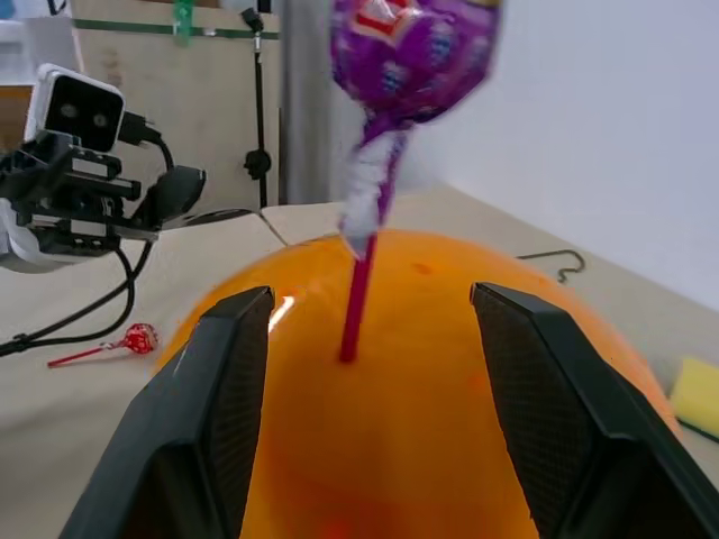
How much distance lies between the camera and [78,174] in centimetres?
22.6

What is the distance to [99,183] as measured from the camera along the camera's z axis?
0.778 ft

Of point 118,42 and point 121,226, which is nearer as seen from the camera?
point 121,226

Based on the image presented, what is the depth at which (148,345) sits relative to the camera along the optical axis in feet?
1.246

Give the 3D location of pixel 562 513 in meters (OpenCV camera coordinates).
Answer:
(0.032, 0.037, 0.066)

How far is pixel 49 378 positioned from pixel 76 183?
214 millimetres

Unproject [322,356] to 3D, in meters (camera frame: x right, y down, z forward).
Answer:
(-0.008, 0.024, 0.123)

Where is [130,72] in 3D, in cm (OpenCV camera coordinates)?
(-44.3, -39.1, 87.3)

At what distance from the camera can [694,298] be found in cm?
53.5

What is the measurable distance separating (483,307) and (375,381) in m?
0.037

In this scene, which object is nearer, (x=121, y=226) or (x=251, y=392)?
(x=251, y=392)

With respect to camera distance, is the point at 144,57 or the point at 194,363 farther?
the point at 144,57

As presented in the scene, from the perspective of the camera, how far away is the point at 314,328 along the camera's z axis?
0.129m

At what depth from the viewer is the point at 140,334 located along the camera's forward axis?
0.374 meters

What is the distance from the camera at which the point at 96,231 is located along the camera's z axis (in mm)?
243

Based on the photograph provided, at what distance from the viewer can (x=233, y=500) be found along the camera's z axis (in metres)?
0.068

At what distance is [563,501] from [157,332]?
39.9 cm

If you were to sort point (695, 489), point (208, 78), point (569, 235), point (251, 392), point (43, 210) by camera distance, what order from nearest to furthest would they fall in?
point (695, 489) → point (251, 392) → point (43, 210) → point (569, 235) → point (208, 78)

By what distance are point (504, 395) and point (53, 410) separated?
371mm

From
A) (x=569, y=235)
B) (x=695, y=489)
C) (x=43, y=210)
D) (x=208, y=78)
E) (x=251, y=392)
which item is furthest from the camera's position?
(x=208, y=78)

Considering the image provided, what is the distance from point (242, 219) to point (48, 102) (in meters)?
0.411

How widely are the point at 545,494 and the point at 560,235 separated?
2.257 ft

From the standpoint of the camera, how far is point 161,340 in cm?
39.8
